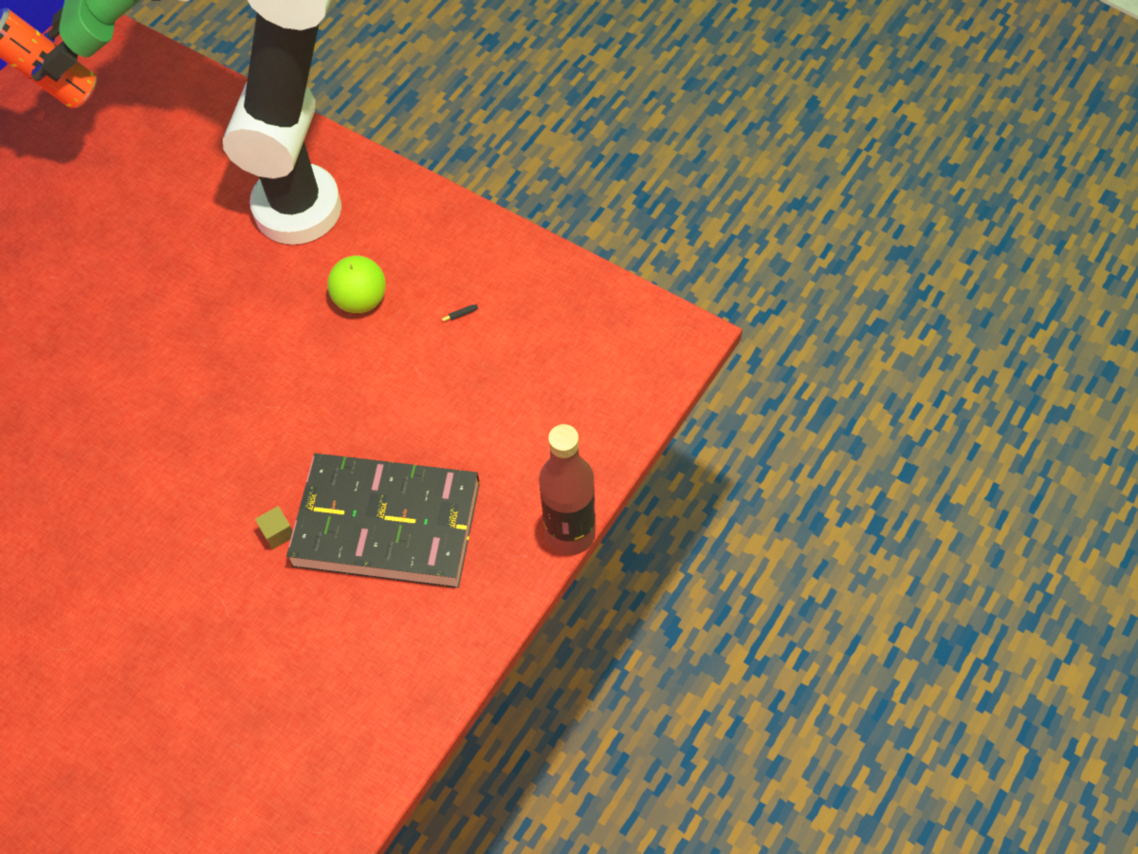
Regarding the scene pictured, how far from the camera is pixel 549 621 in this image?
2.214 metres

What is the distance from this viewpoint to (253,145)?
1610mm

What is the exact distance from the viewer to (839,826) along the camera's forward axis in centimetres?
203.7

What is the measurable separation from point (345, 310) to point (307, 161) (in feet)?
0.658

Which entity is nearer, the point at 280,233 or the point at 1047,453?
the point at 280,233

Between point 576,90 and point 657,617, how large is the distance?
1188 mm

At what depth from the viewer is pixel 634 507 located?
231.2cm

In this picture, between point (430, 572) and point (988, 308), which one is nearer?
point (430, 572)

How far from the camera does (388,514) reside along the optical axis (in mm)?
1535

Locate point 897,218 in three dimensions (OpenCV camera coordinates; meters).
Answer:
(0.647, -0.410, 2.601)

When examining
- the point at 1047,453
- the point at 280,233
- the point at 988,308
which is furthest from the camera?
the point at 988,308

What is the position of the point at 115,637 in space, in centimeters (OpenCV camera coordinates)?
(-51.7, 23.9, 150.4)

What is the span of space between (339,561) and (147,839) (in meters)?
0.355

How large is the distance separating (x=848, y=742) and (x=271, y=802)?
103.3cm

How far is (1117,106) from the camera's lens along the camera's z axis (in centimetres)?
272.4

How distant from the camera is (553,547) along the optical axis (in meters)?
1.535

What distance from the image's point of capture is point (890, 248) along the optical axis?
256.7 cm

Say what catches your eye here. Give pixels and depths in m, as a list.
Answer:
- cube [275, 528]: 1.531 m
- plug [460, 312]: 1.696 m
